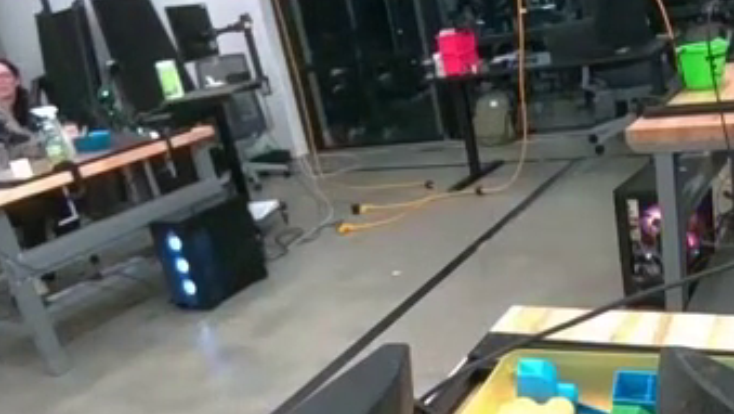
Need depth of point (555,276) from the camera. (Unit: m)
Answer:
3.19
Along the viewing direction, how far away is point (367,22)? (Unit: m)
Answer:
5.94
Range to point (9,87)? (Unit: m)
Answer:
3.71
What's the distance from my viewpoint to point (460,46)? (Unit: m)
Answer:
4.82
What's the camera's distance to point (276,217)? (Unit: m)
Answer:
5.01
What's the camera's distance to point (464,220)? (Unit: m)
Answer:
4.39
